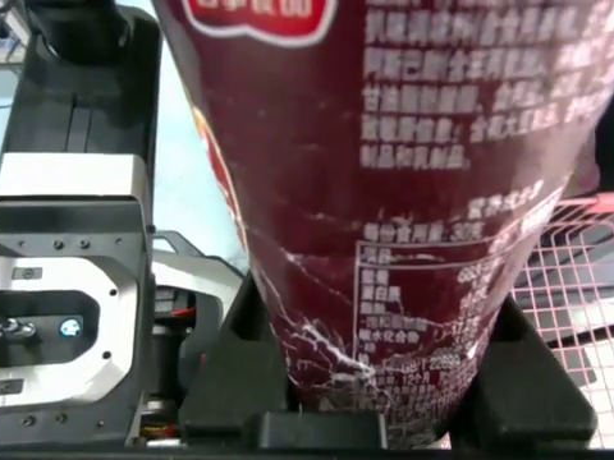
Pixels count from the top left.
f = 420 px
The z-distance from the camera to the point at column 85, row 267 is 16.2 inches.
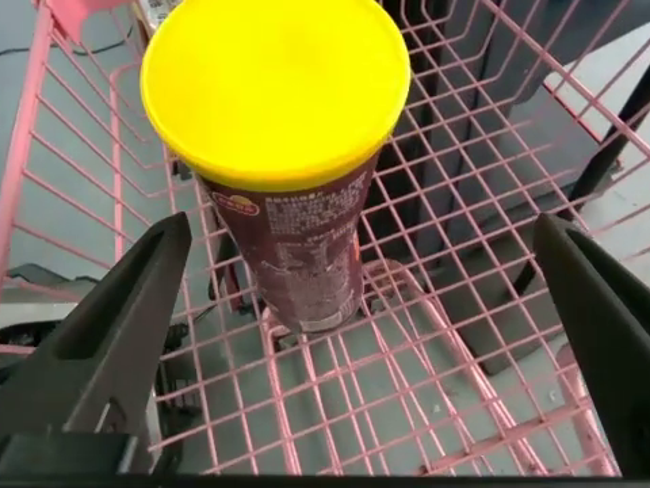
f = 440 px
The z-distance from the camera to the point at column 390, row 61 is 4.8 inches.
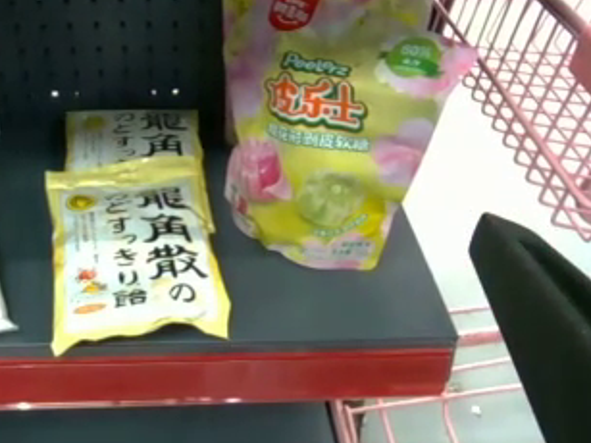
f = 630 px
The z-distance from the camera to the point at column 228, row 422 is 31.4 inches.
